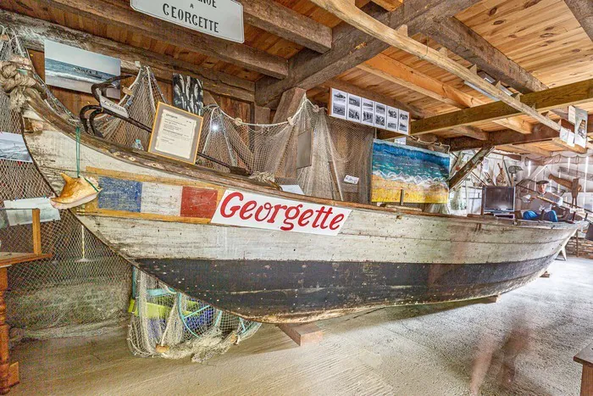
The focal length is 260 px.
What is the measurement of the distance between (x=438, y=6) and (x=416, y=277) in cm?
217

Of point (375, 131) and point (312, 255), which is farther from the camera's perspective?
point (375, 131)

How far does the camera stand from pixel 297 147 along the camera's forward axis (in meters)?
3.43

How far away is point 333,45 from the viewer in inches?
95.8

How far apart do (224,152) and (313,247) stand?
5.86 ft

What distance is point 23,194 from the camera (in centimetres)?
233

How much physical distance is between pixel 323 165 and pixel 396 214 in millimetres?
1742

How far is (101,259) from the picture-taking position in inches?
106

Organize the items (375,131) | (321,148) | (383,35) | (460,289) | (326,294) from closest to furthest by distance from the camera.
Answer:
(383,35)
(326,294)
(460,289)
(321,148)
(375,131)

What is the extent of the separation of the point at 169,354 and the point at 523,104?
15.0 ft

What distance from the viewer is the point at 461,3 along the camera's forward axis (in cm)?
166

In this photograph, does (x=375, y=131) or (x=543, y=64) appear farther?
(x=375, y=131)

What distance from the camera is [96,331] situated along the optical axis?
2561 millimetres

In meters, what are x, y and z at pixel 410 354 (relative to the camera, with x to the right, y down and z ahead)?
(0.98, 1.34, 2.24)

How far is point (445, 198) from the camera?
5703 millimetres

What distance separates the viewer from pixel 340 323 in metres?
2.84

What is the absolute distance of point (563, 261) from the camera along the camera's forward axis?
650cm

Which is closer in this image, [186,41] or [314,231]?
[314,231]

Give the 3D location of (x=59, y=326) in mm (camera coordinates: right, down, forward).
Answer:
(-2242, 1219, 2471)

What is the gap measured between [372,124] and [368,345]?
9.62 feet

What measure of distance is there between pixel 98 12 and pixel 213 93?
1.38 metres

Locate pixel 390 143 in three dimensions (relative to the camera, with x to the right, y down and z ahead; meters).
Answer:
(1.72, -1.00, 4.81)

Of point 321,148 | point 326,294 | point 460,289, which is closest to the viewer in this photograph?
point 326,294
